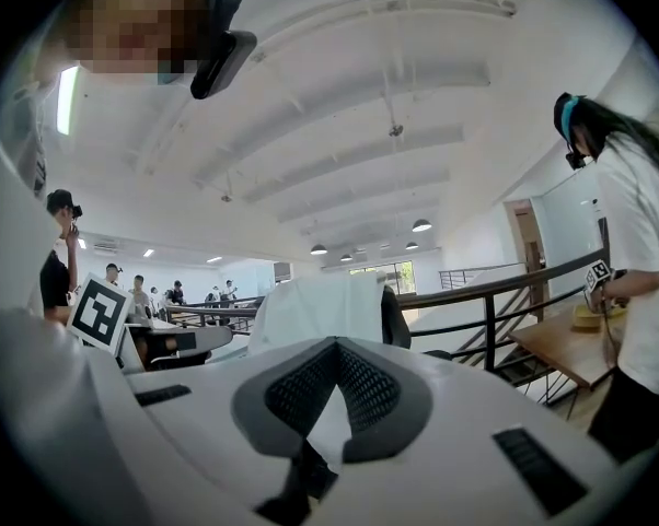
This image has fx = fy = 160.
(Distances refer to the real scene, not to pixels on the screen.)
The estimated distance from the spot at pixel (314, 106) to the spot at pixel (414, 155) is 8.3 feet.
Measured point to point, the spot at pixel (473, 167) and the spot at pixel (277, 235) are 20.5 feet apart.
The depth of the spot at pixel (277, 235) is 19.7 feet.
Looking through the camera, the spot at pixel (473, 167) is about 8.5 feet away.
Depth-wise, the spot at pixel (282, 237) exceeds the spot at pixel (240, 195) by 6.8 feet.
